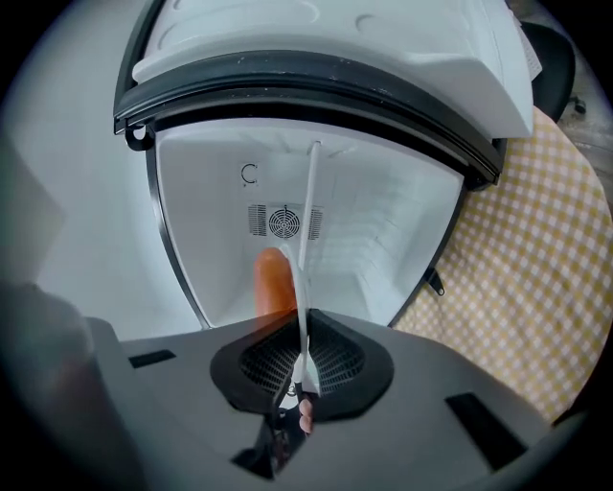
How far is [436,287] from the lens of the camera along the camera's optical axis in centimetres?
19.2

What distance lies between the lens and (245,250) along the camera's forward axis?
380mm

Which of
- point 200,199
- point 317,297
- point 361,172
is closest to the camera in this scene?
point 200,199

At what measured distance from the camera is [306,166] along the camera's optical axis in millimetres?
288

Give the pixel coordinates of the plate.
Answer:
(298, 279)

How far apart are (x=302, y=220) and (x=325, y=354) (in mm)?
287

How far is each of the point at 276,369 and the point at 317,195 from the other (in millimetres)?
312

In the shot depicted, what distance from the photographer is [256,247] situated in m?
0.38

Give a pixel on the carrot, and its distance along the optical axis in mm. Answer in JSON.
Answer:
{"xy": [271, 283], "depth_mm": 113}

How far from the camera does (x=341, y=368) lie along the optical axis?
0.07 m

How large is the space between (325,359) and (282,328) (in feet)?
0.13

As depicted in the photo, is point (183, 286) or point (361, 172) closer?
point (183, 286)

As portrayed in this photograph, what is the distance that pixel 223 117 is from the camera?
8.2cm

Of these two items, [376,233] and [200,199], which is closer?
[200,199]

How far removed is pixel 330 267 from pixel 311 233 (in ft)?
0.40

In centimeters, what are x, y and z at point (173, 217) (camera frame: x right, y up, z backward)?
(-16.8, 3.1, -14.3)

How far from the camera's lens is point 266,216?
1.104 feet

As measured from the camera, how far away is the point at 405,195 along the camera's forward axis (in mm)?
234

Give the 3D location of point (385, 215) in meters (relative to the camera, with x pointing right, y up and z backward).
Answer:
(0.178, 0.060, -0.303)
